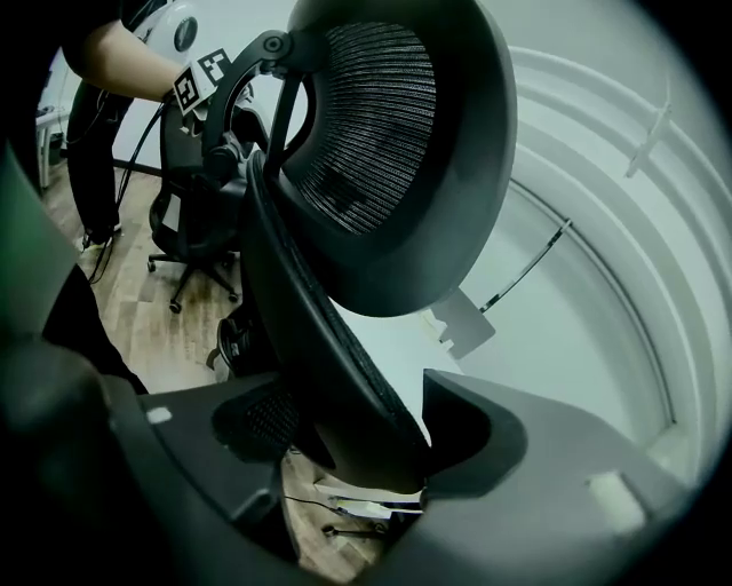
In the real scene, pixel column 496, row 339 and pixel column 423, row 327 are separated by 52 cm, point to point.
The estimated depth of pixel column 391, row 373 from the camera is 45 cm.
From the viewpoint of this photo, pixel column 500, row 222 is 87 cm away.
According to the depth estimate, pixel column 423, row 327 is 77 cm from the camera.
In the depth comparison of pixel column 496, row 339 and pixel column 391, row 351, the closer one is pixel column 391, row 351.
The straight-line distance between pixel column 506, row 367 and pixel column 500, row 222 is 87 cm.
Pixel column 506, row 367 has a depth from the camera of 80 cm.
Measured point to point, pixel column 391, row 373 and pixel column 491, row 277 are 86 cm apart.
